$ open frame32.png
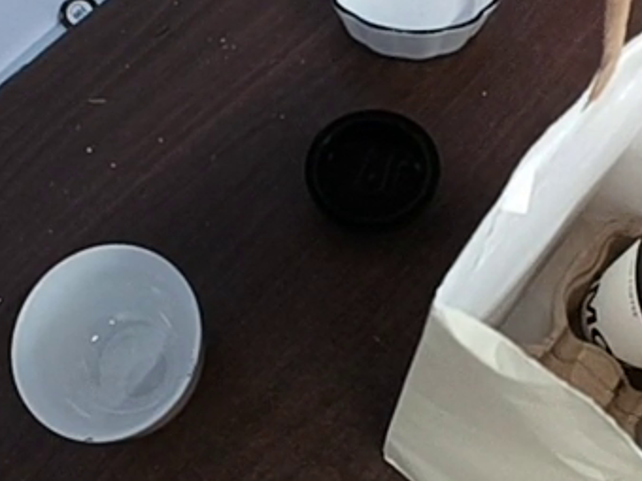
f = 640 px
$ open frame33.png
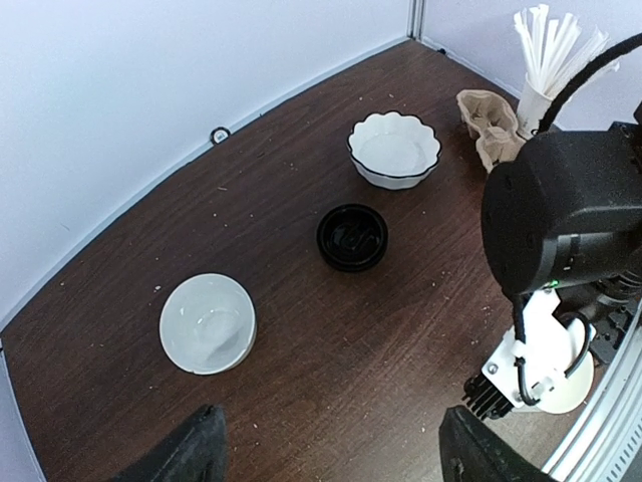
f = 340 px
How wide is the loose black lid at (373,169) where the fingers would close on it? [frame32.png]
Around 9.1 centimeters across.
